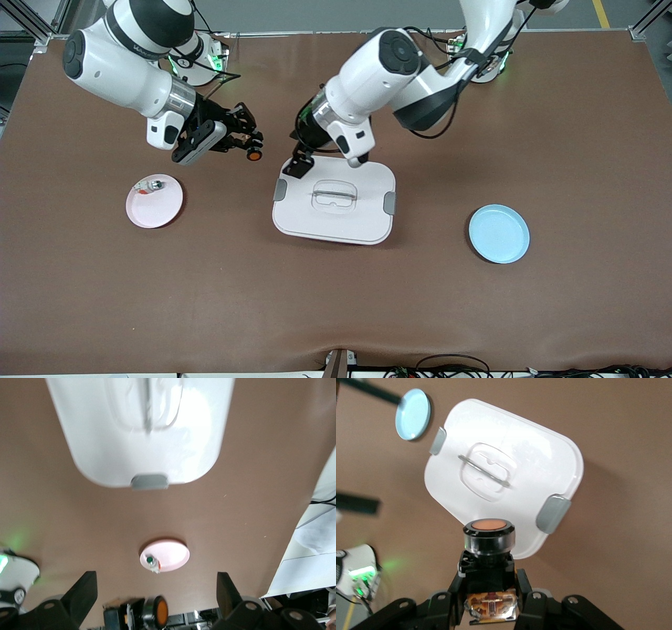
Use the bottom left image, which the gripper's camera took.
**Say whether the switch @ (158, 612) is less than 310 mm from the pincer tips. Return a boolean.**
True

